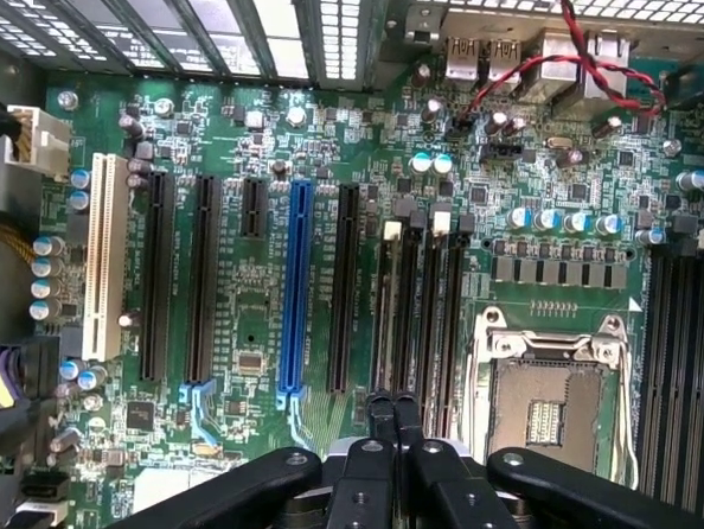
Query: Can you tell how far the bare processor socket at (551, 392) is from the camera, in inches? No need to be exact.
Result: 8 inches
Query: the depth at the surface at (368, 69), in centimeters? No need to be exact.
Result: 19 centimeters
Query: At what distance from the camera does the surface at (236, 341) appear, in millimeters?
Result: 207 millimeters
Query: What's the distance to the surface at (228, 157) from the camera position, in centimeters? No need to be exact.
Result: 21 centimeters
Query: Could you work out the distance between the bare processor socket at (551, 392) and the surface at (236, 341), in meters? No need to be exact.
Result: 0.14 meters
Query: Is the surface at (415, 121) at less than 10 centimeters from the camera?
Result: no
